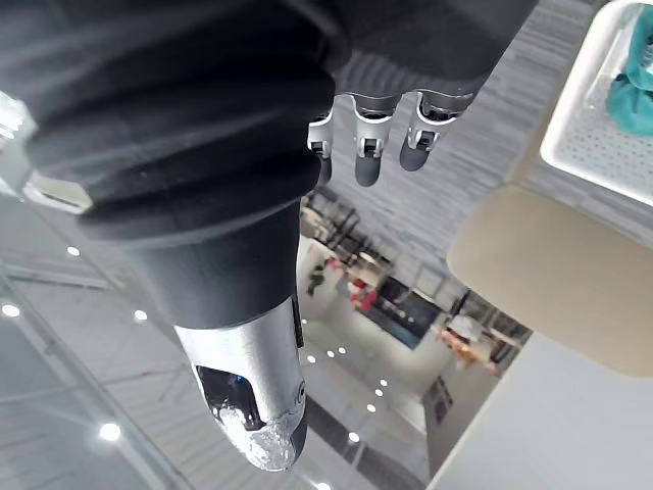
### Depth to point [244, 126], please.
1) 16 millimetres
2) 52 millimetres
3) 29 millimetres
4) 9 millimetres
2

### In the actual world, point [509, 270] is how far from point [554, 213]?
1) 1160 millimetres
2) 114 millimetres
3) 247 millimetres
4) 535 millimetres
2

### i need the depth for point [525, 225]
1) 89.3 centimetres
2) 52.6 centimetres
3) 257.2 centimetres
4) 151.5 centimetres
2

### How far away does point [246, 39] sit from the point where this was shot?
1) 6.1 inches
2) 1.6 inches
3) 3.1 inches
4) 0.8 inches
2

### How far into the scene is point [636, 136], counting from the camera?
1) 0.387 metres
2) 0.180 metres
1

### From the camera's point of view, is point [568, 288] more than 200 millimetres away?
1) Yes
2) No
1

